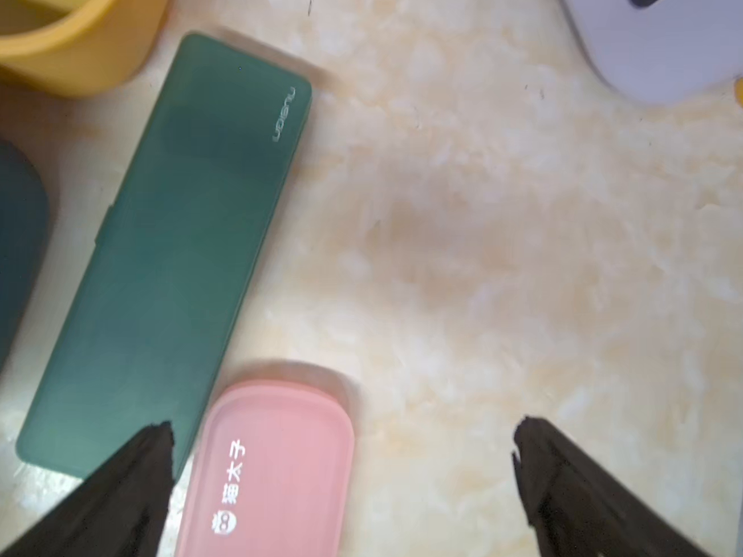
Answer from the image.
Going sideways, which direction moves the gripper away from the dark green case seen at (133, 366): right or left?

right

In the photo, is the pale pink translucent case seen at (274, 451) right or left of the dark green case seen at (133, 366)?

right

To get to the pale pink translucent case seen at (274, 451) in this view, which way must the yellow tub seen at (57, 33) slide, left or right?

right

I need the image direction: is the yellow tub seen at (57, 33) up or down from the pale pink translucent case seen at (274, 451) in this shot?

up

Image question: is the yellow tub seen at (57, 33) up or down from the dark green case seen at (133, 366)?

up

